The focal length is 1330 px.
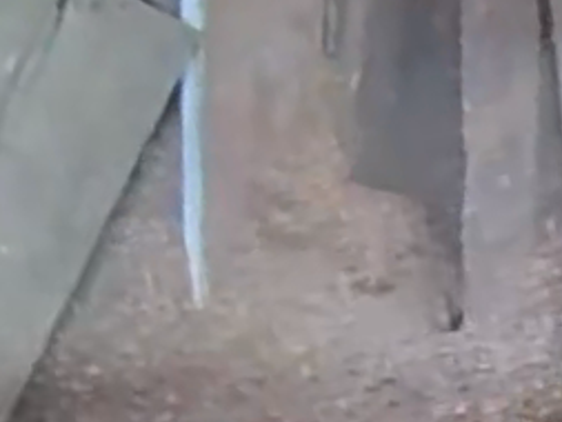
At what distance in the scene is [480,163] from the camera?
1133 mm

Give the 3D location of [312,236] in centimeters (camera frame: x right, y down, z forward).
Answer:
(3.0, 2.5, 127.3)

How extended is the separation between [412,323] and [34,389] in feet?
1.197

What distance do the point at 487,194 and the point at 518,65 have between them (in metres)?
0.125

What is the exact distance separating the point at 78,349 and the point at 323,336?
0.776ft

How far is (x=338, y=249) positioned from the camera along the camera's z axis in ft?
4.194

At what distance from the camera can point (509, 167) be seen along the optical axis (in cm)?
111.9

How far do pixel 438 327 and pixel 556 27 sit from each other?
13.46 inches

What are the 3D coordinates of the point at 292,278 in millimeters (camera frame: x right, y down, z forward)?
(11, 65, 1279)

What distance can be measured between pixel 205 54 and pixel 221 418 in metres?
0.343

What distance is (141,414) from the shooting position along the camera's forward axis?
1.263 meters

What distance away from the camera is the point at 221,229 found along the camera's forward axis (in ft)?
4.250

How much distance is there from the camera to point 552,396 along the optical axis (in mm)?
1129

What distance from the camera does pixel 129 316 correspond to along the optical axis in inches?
51.56

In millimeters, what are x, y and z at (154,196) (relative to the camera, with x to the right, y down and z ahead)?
(-124, -14, 1303)

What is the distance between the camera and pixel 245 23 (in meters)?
1.239

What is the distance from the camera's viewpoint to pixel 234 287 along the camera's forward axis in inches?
51.20
